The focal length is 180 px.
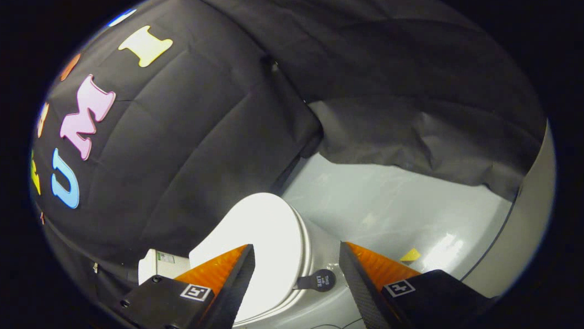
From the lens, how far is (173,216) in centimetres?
78.9

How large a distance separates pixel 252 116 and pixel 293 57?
0.381m

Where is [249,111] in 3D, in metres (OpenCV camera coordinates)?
(-0.205, -0.294, 0.801)

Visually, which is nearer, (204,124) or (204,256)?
(204,256)

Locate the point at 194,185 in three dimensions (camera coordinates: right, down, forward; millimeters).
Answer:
(-499, 119, 806)

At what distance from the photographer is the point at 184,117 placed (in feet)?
2.109

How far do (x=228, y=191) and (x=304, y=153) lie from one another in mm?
541

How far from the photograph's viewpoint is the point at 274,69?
75.8cm

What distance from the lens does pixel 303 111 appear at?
95.0 centimetres

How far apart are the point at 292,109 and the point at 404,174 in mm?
679

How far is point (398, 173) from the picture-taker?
0.695m

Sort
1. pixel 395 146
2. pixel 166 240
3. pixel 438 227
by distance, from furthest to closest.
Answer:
pixel 166 240
pixel 395 146
pixel 438 227

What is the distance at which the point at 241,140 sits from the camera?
0.851m

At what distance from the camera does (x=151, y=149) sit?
1.976 ft

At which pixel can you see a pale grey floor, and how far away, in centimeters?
(396, 213), 58.3 centimeters

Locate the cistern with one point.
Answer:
(160, 265)

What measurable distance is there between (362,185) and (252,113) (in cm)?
65.3

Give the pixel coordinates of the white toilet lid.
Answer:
(270,246)

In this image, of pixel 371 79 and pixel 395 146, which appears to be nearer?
pixel 371 79

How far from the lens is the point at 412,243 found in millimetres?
457
